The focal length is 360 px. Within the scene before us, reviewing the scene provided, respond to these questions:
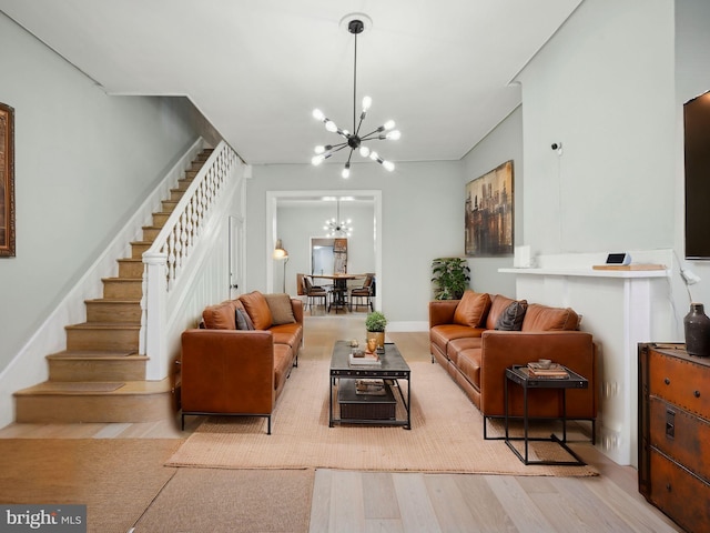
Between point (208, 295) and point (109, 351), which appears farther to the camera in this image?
point (208, 295)

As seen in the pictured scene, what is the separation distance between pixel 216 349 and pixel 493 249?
4259 millimetres

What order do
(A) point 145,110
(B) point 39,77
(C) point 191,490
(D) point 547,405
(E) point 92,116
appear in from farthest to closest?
(A) point 145,110, (E) point 92,116, (B) point 39,77, (D) point 547,405, (C) point 191,490

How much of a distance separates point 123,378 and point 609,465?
3822 mm

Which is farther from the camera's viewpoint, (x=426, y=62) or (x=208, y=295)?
(x=208, y=295)

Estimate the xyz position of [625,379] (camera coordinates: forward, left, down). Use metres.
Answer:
(2.36, -1.77, 0.74)

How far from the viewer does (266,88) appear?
13.5 ft

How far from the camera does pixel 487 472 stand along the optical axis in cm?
225

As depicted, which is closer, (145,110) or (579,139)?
(579,139)

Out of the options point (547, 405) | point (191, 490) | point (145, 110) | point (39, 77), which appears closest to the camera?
point (191, 490)

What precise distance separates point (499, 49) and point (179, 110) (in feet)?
16.5

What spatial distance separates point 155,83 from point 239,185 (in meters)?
2.65

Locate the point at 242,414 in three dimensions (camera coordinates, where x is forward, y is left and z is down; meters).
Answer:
(2.74, 0.86, 1.13)

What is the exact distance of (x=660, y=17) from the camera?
2.15 m

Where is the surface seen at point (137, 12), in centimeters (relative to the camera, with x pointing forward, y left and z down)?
(290, 176, -204)

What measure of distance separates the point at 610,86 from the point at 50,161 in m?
4.81

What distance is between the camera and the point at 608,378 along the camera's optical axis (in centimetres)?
254

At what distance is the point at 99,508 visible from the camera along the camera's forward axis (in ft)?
6.30

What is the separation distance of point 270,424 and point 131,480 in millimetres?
919

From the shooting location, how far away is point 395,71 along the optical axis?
12.4 feet

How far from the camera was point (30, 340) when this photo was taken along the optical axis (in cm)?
315

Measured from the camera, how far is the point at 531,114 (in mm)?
3695

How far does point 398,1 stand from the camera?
2.76 m
